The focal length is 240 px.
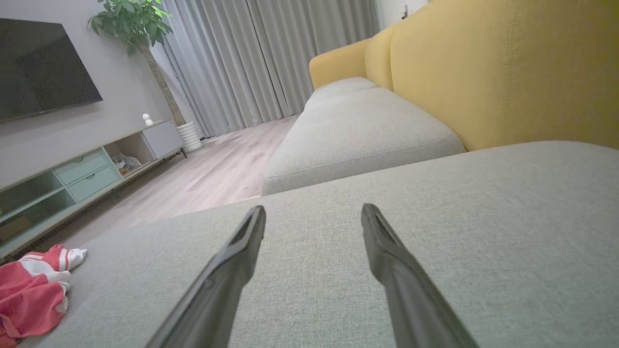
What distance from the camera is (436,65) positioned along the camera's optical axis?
0.73 m

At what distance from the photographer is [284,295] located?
23.0 centimetres

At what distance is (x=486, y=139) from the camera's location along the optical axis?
544 mm

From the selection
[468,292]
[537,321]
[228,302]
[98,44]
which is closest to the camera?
[228,302]

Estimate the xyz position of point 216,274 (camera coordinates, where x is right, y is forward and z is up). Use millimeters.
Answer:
(-28, 73, -25)

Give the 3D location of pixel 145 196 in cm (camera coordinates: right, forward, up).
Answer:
(-142.1, 203.9, -3.0)

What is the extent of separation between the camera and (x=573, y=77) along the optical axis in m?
0.42

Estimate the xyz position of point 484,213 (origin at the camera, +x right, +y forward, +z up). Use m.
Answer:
(0.190, 0.256, -0.022)

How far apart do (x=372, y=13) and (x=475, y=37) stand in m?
3.25

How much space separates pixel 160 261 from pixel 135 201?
6.940 ft

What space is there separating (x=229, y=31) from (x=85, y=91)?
6.550 feet

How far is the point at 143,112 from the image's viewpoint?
9.621 ft

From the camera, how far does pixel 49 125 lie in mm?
1928

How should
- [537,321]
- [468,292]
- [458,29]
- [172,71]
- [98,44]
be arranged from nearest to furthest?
[537,321], [468,292], [458,29], [98,44], [172,71]

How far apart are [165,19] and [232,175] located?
3030 mm

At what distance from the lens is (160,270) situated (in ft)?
1.06

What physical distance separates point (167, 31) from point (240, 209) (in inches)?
133.59

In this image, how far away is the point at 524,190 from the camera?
0.27m

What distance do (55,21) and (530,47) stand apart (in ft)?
11.52

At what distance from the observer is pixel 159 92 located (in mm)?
3251

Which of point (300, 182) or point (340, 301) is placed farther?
point (300, 182)

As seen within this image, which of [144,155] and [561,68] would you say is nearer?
[561,68]

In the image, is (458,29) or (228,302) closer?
(228,302)
